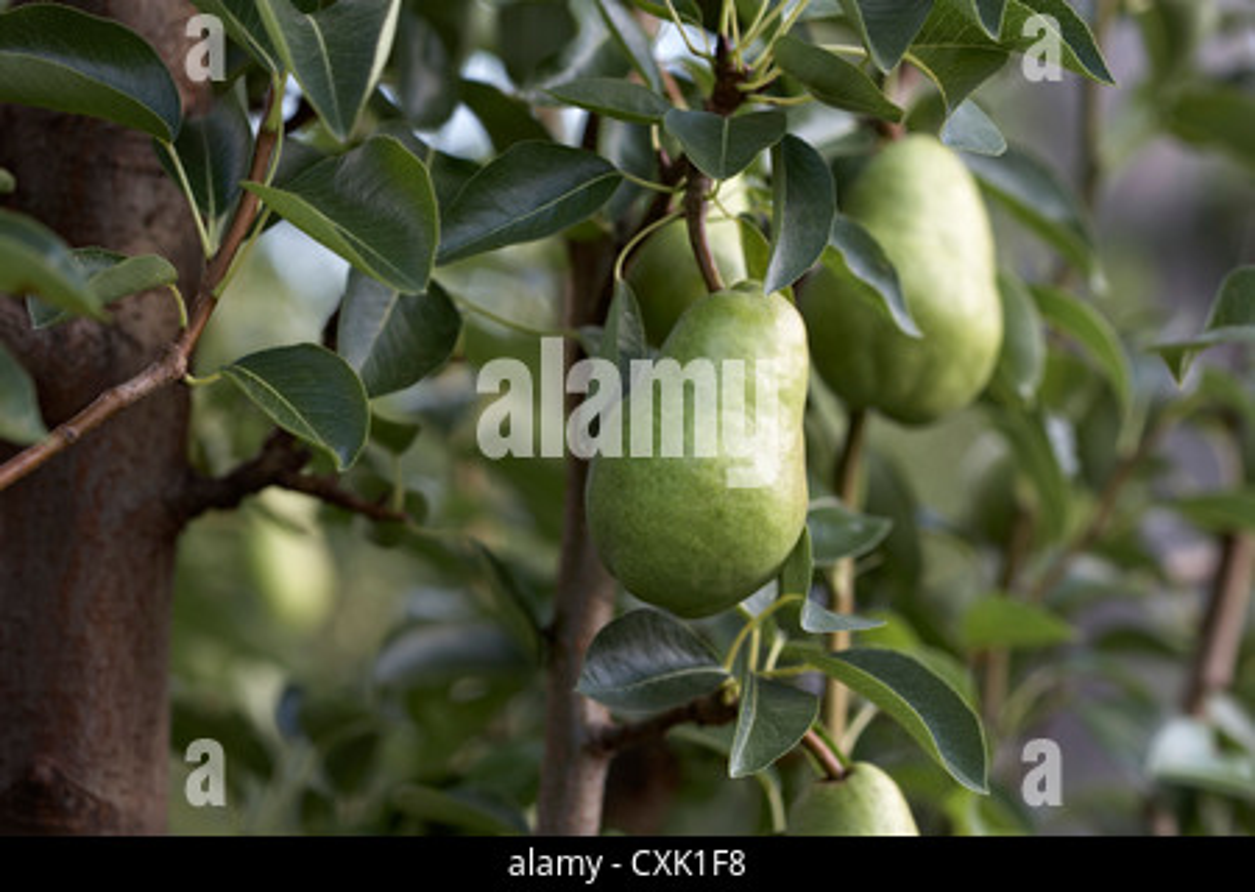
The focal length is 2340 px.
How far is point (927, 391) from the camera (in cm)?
85.3
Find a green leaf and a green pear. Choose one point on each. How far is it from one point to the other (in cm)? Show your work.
Green leaf: pixel (366, 210), depth ≈ 64.7 cm
Green pear: pixel (709, 458), depth ≈ 66.8 cm
Difference in the image plane ≈ 11.8 cm
Depth difference = 66.8 − 64.7 = 2.1 cm
Straight-line distance = √(difference in the image plane² + depth difference²) = √(11.8² + 2.1²) = 12.0 cm
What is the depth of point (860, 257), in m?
0.73
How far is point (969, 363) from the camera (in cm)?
85.4
